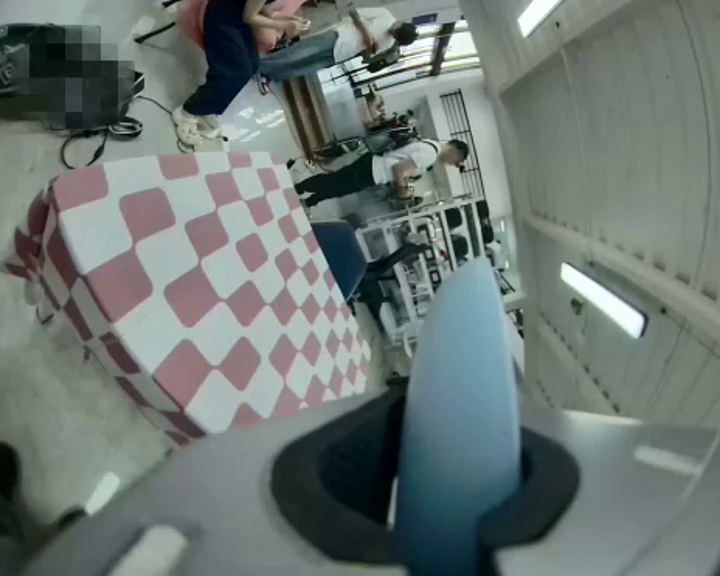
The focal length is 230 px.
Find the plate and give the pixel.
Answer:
[456, 441]

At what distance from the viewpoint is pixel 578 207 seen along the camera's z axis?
1.901m

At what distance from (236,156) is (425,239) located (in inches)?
77.31

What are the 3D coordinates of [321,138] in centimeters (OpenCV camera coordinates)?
(-59.8, -203.8, 296.4)

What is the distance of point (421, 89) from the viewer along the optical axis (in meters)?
5.108

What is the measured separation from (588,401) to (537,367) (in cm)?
201.5

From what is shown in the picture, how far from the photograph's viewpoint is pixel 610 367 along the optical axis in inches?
72.23

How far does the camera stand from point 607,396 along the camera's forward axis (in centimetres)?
192.8

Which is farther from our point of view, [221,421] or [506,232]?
[506,232]

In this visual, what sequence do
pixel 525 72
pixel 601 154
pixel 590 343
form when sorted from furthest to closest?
pixel 590 343 > pixel 525 72 > pixel 601 154

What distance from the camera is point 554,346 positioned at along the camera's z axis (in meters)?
3.114

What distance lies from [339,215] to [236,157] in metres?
3.101

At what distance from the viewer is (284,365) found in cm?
53.2

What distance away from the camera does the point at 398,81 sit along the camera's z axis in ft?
16.813

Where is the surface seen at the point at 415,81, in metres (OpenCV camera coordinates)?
(1.241, -5.725, 5.062)

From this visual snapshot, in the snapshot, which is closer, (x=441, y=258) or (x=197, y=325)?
(x=197, y=325)

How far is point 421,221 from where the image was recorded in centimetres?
314.1

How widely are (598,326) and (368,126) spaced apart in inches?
265.83
